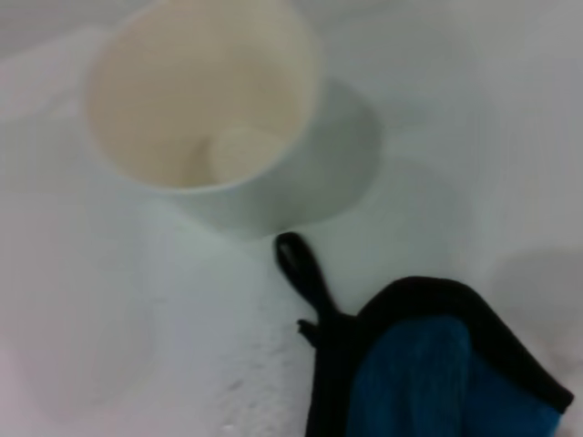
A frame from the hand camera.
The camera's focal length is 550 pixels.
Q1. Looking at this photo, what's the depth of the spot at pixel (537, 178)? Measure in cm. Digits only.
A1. 23.7

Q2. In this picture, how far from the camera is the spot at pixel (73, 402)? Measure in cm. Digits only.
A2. 22.4

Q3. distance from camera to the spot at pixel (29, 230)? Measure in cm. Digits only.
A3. 25.0

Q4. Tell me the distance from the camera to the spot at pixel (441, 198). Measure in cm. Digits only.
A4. 23.8

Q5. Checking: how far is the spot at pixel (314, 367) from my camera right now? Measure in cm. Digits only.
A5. 21.9

